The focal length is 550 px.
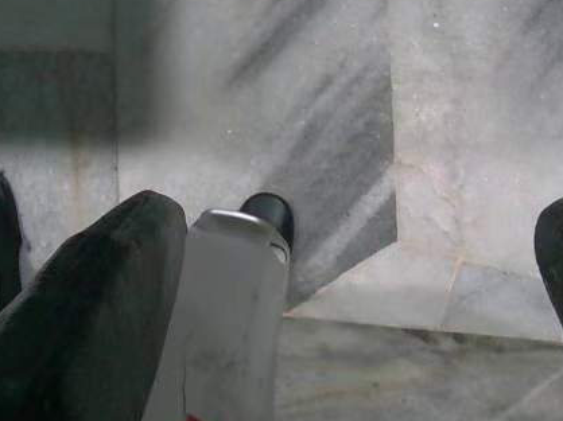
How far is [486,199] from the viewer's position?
62.6cm

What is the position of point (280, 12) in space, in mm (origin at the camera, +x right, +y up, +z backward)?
(-1, 229, -624)

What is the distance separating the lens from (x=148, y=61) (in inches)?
24.90

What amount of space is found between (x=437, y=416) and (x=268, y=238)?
511 millimetres

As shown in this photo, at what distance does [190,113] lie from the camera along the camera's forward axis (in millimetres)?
634

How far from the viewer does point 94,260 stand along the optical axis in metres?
0.073

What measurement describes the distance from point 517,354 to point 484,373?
0.045m

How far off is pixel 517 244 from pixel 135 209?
2.028 feet

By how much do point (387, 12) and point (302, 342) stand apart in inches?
15.60

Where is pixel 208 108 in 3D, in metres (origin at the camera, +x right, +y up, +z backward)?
(-0.084, 0.118, -0.633)

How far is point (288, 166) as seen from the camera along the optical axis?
63.3 cm

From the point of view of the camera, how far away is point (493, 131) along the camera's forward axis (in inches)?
24.49

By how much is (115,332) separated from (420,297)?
0.600 meters

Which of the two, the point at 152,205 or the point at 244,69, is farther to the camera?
the point at 244,69

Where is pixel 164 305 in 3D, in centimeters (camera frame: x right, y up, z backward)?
(-1.9, -1.6, -9.4)

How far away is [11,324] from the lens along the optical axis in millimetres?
63

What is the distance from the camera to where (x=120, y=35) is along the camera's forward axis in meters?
0.632

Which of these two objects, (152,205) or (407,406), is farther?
(407,406)

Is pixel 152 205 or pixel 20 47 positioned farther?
pixel 20 47

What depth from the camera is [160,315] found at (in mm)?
92

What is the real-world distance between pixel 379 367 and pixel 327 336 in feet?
0.229
